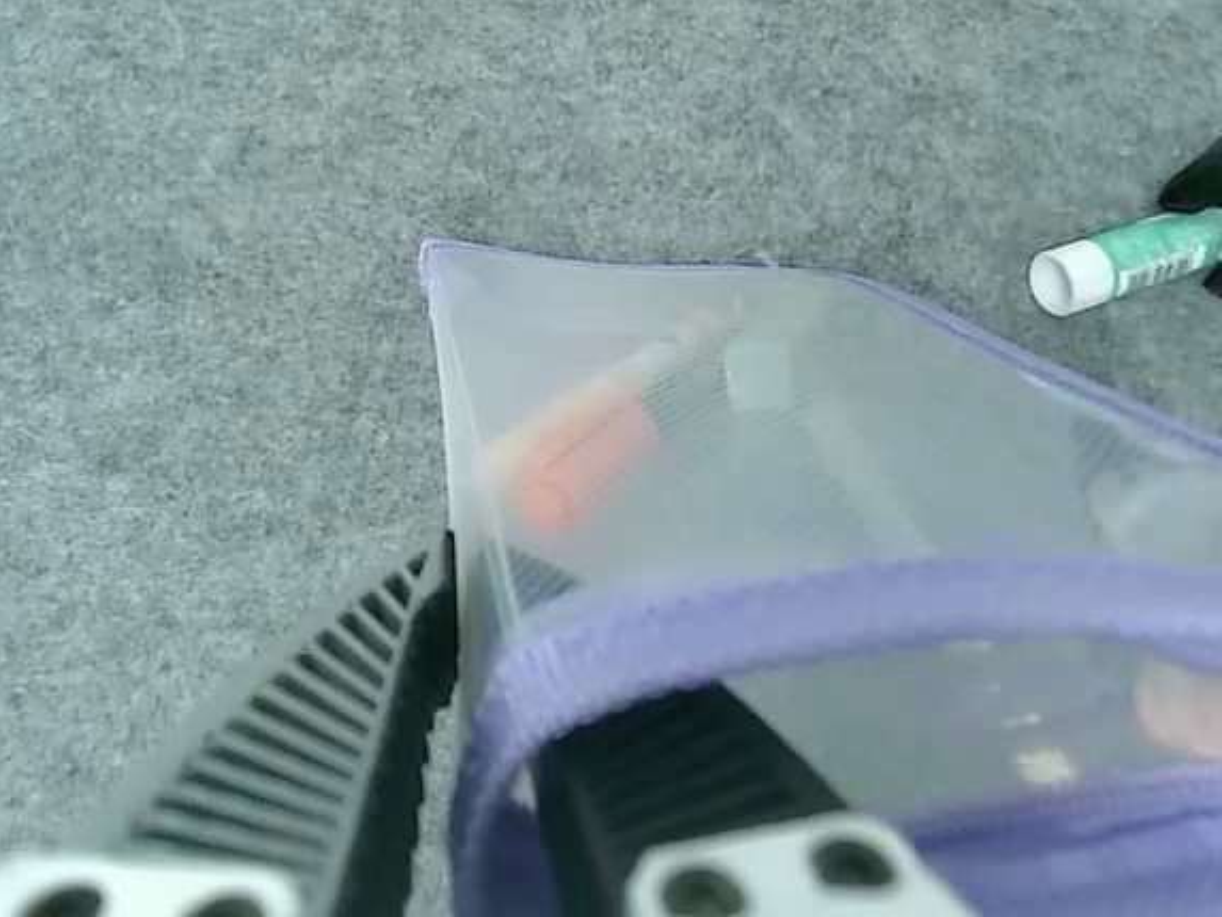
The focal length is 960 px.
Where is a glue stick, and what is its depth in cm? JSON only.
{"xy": [1101, 267], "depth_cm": 27.9}
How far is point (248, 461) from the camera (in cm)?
27.7
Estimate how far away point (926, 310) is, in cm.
29.1
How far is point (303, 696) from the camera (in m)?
0.101
